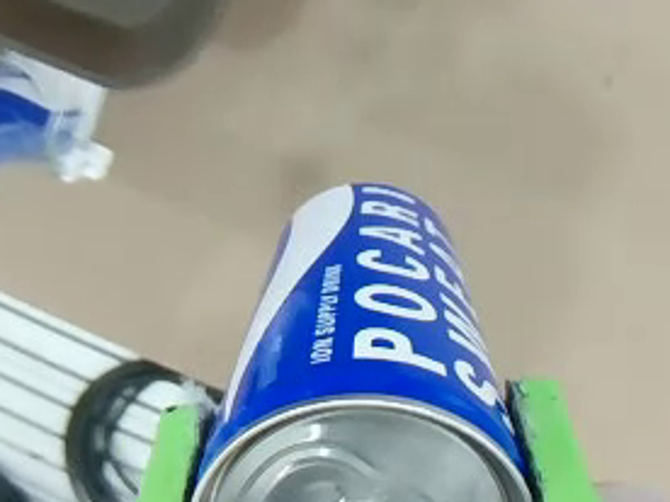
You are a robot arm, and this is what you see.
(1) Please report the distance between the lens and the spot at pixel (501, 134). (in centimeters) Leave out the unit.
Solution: 49.5
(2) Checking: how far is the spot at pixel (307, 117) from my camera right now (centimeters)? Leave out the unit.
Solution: 50.1
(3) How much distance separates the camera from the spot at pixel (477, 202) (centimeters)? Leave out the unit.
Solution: 50.5
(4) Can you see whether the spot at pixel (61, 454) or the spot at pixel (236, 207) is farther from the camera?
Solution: spot at pixel (61, 454)
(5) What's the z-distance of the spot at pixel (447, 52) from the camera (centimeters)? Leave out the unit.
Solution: 48.6
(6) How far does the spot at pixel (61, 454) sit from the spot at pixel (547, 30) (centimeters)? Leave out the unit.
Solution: 52.5
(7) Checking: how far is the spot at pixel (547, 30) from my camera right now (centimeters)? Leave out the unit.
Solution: 47.9
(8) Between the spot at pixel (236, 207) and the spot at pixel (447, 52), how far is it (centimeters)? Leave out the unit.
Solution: 15.1
